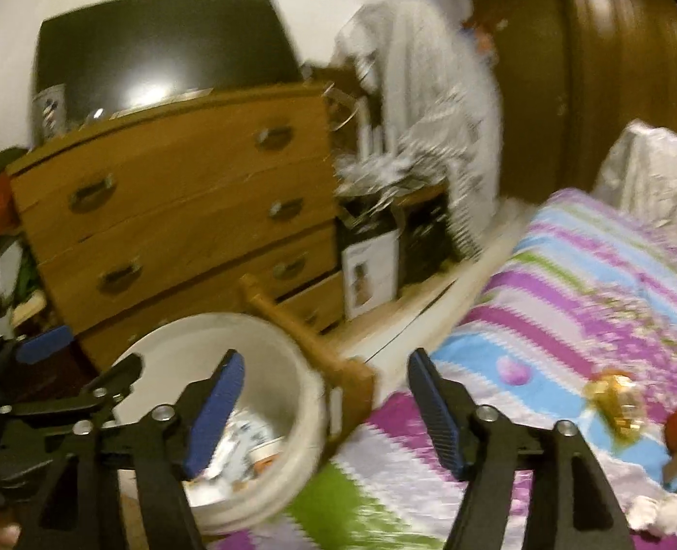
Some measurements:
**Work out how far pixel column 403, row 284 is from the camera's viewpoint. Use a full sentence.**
The camera sees pixel column 403, row 284 at a depth of 1.251 m.

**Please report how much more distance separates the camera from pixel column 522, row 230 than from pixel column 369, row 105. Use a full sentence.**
Pixel column 522, row 230 is more remote from the camera than pixel column 369, row 105 by 0.494 m.

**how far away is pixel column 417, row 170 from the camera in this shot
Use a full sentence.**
The estimated depth of pixel column 417, row 170 from the camera is 1.177 m.

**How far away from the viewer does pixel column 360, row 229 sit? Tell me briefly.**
Pixel column 360, row 229 sits 0.982 m from the camera.

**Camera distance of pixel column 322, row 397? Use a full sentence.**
Along the camera's viewing axis, pixel column 322, row 397 is 0.277 m out.

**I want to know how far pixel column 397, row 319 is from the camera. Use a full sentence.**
Relative to the camera, pixel column 397, row 319 sits at a depth of 1.111 m.

